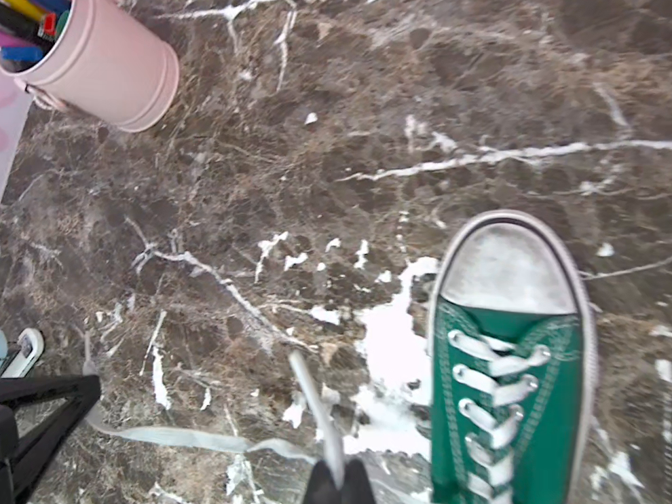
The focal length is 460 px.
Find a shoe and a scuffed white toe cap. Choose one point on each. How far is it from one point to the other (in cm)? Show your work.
Shoe: at (513, 333), depth ≈ 25.6 cm
Scuffed white toe cap: at (504, 271), depth ≈ 25.9 cm
Gap across the image ≈ 3.3 cm
Depth gap = 25.9 - 25.6 = 0.3 cm
Straight-line distance = sqrt(gap across the image^2 + depth gap^2) = sqrt(3.3^2 + 0.3^2) = 3.3 cm
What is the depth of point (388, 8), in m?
0.368
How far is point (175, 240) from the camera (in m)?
0.409
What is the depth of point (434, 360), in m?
0.272
